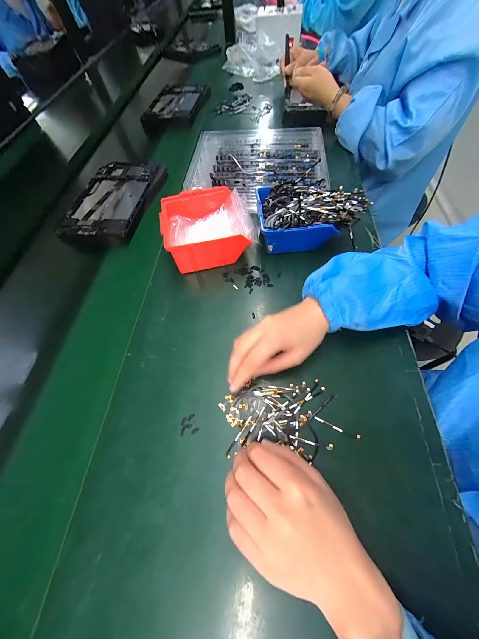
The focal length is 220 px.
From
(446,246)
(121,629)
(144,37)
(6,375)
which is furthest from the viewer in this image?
(144,37)

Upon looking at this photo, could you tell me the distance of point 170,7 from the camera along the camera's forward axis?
147.8 centimetres

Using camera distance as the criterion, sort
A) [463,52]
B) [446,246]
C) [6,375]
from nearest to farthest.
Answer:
[446,246] < [463,52] < [6,375]

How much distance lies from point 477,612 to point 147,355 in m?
0.404

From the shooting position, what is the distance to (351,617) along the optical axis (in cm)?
14.7

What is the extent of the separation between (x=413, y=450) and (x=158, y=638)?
30.2 cm

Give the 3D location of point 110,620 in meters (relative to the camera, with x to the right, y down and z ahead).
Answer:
(-0.117, 0.274, 0.198)

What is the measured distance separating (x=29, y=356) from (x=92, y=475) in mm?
1029

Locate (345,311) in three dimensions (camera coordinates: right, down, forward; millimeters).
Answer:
(125, -9, 257)

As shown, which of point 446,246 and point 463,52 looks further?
point 463,52

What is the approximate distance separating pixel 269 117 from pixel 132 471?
0.812 metres

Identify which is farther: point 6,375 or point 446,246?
point 6,375

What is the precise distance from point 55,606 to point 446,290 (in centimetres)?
52.8

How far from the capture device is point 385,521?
0.727 feet

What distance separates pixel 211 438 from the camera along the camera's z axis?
0.259 metres

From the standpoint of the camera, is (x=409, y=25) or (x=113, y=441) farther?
(x=409, y=25)

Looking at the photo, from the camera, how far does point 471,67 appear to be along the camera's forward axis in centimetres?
38.8

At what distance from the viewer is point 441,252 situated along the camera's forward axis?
270mm

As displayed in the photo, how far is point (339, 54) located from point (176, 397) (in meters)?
0.966

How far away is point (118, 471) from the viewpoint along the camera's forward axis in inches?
9.72

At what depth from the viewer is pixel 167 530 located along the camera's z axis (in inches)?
8.83

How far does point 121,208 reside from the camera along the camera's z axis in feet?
1.522

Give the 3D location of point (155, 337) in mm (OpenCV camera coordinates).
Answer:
(-125, 26, 324)
